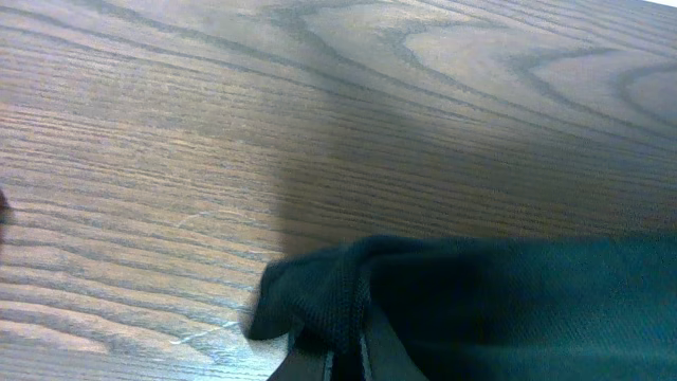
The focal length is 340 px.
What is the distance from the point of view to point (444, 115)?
0.871 ft

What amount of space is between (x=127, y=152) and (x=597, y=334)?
0.35m

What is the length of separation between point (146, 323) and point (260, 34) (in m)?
0.21

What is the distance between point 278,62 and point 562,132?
232 millimetres

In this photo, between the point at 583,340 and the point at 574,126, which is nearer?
the point at 583,340

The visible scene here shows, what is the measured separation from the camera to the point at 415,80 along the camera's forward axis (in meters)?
0.27

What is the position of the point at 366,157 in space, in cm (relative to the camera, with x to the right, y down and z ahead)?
(1.8, -2.4, 24.9)

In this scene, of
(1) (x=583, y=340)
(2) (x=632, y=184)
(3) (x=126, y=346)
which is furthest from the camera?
(2) (x=632, y=184)

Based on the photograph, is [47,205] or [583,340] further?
[583,340]

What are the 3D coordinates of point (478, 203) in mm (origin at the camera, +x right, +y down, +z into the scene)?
(100, 9, 251)

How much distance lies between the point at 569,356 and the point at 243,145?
27.0 cm

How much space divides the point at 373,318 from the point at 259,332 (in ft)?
0.51

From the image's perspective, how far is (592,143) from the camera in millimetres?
277

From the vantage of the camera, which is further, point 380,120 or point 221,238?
point 380,120

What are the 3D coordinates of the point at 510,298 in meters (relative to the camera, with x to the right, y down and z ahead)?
(0.117, 0.075, 0.238)

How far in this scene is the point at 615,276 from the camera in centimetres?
25.3

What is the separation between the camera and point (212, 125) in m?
0.24

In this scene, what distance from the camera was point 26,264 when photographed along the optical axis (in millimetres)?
203

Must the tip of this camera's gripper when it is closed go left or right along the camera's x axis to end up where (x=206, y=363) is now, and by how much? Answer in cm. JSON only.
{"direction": "left", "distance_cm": 7.9}

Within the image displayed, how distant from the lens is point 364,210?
23.8cm

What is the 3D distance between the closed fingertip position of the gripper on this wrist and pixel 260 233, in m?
0.14

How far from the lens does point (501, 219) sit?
9.84 inches

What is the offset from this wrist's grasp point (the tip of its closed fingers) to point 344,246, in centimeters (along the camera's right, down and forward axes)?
(0.3, 0.3, 13.5)

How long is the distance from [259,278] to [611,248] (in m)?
0.26

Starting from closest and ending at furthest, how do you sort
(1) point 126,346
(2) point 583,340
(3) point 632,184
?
(1) point 126,346, (2) point 583,340, (3) point 632,184

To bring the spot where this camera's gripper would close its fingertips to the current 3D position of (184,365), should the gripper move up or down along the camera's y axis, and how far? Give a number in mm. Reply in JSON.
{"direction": "down", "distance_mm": 69}

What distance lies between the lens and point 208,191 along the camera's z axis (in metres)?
0.23
